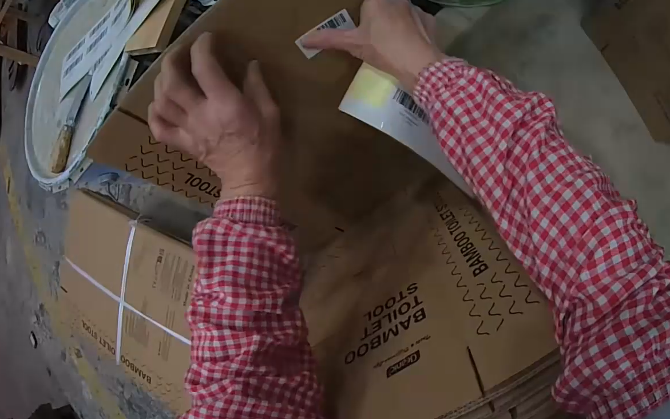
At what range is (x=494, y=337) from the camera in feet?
0.755

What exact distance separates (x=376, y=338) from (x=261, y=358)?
0.136 m

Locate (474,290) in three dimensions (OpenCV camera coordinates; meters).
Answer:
(0.125, 0.071, 0.291)

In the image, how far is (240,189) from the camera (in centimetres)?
29.4

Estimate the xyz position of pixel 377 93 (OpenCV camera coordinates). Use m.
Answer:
(0.039, -0.112, 0.321)

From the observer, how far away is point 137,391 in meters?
0.865

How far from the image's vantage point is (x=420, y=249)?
0.436 metres

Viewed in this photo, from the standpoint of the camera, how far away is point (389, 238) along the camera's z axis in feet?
1.784

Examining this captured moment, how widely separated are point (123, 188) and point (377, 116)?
2.975 ft

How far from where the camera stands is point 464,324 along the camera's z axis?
26.5 centimetres

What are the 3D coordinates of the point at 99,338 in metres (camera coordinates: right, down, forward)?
(-0.520, 0.257, 0.601)

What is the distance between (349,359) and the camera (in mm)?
340

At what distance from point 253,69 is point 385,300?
0.288 meters

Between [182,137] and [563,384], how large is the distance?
1.087ft

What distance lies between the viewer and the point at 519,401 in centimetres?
19.5

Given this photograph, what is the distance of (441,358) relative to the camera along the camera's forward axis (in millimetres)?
252
